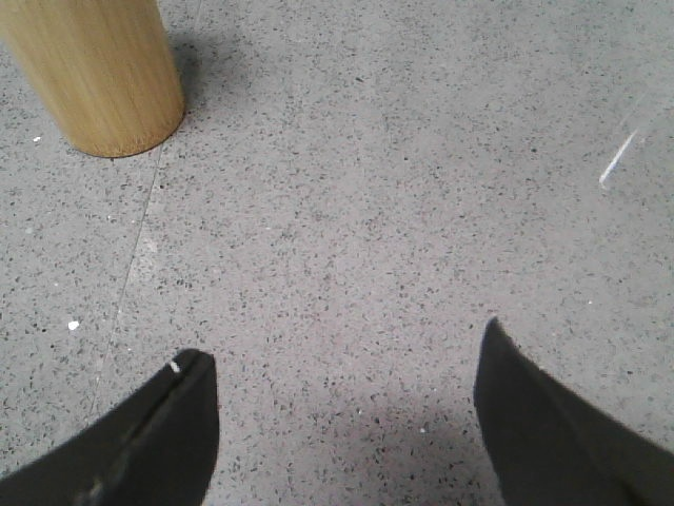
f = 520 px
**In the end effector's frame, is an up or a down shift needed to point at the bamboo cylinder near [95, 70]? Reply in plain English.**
To aim directly at the bamboo cylinder near [95, 70], the end effector must shift, in its own frame, up.

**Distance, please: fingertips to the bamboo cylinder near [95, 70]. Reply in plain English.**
Straight-line range from the fingertips to the bamboo cylinder near [95, 70]: 227 millimeters.

